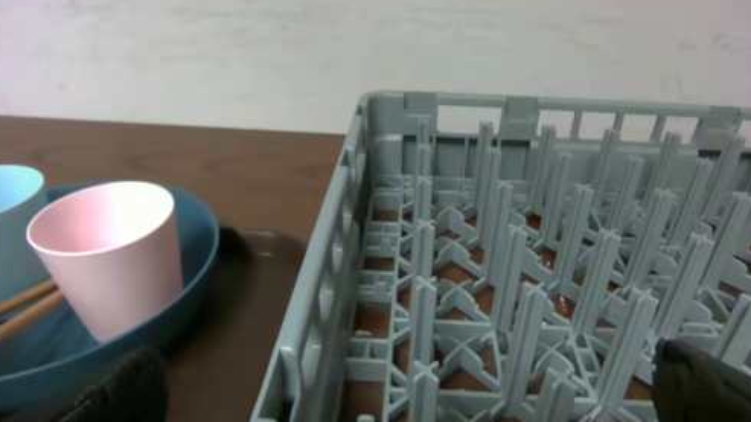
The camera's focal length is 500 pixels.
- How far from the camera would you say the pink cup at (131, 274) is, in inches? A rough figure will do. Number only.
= 11
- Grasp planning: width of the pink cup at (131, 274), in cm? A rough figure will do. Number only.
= 7
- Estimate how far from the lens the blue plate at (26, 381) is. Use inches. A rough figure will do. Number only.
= 9
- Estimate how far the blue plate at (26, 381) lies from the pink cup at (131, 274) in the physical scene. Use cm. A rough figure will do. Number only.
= 7
